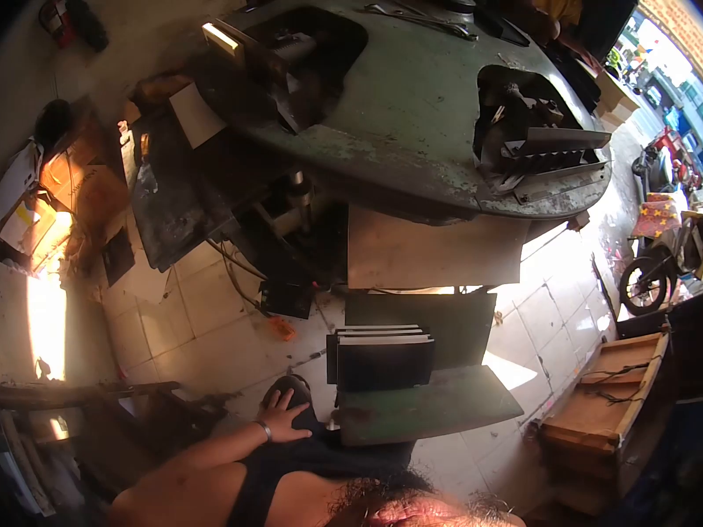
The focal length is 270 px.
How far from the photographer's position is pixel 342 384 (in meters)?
0.654

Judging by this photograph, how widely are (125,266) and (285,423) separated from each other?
1193 mm

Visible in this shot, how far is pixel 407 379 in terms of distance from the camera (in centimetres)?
64.7

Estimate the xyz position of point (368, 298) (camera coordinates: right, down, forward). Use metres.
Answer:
(0.044, 0.088, 0.684)

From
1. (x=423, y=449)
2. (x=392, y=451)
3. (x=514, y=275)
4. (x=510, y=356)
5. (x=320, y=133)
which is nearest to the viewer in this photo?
(x=320, y=133)

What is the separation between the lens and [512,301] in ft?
3.806

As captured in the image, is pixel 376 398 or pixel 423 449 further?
pixel 423 449

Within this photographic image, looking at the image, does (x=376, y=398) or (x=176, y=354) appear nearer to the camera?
(x=376, y=398)

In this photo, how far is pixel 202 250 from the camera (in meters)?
1.127

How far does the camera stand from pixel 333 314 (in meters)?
1.135

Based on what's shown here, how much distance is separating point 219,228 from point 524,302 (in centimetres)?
136.8

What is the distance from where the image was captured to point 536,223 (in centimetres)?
55.5

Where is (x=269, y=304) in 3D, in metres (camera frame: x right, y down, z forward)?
(-0.347, 0.174, 1.106)

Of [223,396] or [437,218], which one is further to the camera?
[223,396]

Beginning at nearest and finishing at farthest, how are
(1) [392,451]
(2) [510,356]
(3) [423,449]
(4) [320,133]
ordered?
(4) [320,133]
(1) [392,451]
(3) [423,449]
(2) [510,356]

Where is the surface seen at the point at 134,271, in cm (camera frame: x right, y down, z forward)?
(-108.1, 4.2, 103.7)

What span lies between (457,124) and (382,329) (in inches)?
19.93

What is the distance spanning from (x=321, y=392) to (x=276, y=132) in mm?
982

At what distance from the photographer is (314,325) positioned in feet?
3.629

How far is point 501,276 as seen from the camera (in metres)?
0.618

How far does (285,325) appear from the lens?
3.533 ft

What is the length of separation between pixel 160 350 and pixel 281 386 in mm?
759

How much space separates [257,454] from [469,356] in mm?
630
